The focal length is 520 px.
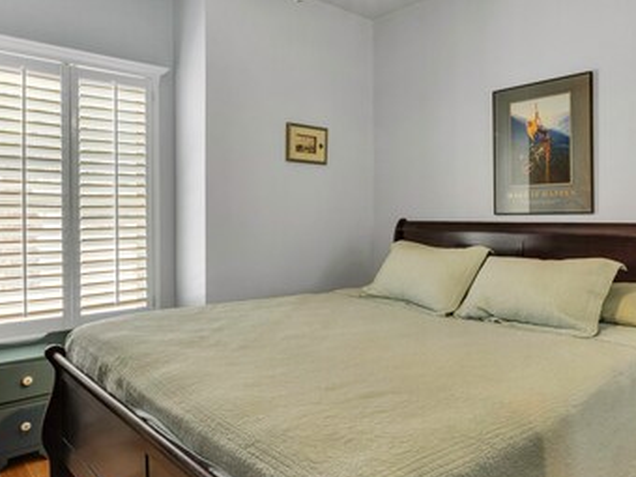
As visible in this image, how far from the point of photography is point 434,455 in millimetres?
1136

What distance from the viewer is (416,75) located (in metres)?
3.79

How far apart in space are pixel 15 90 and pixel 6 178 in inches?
19.4

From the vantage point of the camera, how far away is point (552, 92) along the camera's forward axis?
2857 millimetres

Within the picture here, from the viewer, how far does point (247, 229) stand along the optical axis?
360 centimetres

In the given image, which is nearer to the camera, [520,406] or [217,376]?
[520,406]

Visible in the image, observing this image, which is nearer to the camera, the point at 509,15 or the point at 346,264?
the point at 509,15

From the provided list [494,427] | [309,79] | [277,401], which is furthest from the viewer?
[309,79]

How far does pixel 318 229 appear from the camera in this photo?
396cm

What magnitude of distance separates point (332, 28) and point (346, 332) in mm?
2600

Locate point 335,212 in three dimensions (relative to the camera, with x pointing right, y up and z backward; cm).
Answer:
(16, 21, -406)

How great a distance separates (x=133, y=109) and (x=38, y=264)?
1105mm

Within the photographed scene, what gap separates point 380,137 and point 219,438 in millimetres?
3154

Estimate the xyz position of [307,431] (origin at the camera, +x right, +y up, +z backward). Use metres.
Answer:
(-0.02, -0.46, -1.28)

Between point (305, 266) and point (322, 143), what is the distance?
93 cm

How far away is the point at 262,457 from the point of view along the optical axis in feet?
4.06

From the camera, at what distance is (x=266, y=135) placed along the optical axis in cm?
366

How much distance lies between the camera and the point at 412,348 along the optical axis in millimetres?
1992

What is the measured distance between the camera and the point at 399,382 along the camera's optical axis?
1596 mm

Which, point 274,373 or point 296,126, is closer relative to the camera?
point 274,373

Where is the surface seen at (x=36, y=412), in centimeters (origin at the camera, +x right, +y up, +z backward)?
(-145, -91, -302)

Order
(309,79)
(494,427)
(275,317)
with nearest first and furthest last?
(494,427) < (275,317) < (309,79)

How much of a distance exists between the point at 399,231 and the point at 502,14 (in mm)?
1635
